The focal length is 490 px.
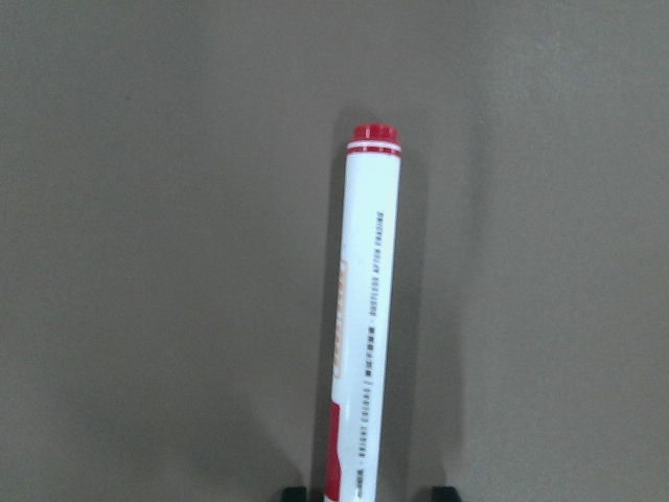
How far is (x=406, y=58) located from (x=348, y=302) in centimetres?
7.7

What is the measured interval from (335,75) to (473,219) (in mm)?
61

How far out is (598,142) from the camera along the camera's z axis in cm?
15.0

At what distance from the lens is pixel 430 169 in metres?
0.149

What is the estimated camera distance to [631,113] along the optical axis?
150 mm

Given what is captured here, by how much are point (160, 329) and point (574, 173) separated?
13.6cm

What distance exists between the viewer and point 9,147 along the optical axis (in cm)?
14.7

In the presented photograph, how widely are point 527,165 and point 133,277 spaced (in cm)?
12.6

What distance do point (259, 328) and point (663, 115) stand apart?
0.141 m

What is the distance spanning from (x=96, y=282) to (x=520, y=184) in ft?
0.438

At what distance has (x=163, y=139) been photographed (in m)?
0.148

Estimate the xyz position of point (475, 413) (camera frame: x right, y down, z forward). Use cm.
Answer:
(4.4, 5.0, 15.0)

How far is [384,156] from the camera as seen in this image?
13.5 cm

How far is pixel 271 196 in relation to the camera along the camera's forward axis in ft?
0.488

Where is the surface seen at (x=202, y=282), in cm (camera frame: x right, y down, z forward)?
(-4.1, 0.9, 14.9)

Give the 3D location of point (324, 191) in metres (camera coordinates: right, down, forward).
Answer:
(-0.003, -0.019, 0.149)

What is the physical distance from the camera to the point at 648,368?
15.1 cm

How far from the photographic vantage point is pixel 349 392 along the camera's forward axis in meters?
0.137
